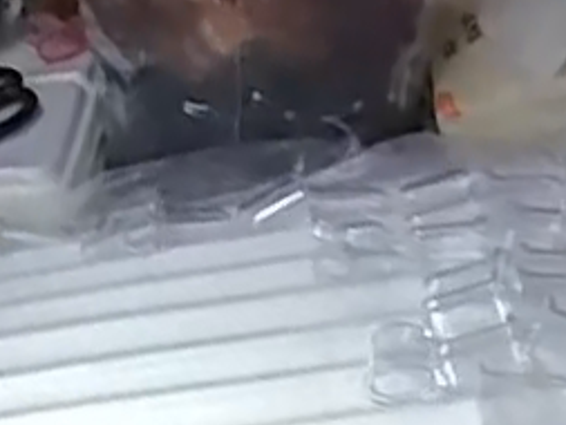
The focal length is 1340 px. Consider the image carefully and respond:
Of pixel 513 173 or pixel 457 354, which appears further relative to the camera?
pixel 513 173

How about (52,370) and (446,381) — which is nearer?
(446,381)

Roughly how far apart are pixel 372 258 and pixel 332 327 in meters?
0.040

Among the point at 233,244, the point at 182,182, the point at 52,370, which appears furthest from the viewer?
the point at 182,182

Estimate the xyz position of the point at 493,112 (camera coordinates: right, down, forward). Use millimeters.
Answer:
(109, -52, 694)

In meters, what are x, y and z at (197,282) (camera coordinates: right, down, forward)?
(-0.037, 0.030, 0.581)

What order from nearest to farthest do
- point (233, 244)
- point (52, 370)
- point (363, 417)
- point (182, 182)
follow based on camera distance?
point (363, 417)
point (52, 370)
point (233, 244)
point (182, 182)

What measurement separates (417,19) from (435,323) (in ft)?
0.714

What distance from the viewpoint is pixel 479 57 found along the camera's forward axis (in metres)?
0.729

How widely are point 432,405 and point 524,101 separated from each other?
0.259 metres

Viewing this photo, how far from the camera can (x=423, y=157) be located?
0.642 meters

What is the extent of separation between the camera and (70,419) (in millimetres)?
516

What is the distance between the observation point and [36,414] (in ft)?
1.705

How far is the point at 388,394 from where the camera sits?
0.485 meters

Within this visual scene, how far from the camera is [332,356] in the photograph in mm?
518

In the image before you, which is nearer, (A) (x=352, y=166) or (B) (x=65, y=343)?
(B) (x=65, y=343)

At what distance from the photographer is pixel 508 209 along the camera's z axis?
56.0cm

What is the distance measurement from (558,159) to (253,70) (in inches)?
6.07

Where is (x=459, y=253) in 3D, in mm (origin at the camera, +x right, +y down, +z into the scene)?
(71, 17, 543)

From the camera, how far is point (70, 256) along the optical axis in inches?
24.37

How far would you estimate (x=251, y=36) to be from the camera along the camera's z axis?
25.23 inches

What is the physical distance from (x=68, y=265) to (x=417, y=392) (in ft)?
0.649

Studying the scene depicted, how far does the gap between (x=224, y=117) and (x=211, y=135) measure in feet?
0.050
